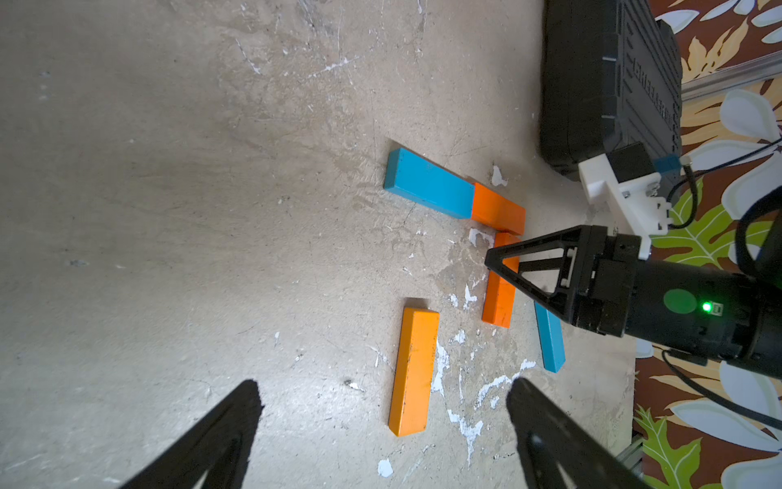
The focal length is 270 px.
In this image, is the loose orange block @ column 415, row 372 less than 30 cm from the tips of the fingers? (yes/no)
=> yes
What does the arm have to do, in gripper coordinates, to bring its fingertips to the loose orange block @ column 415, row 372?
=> 2.1 cm right, 9.3 cm down and 8.4 cm forward
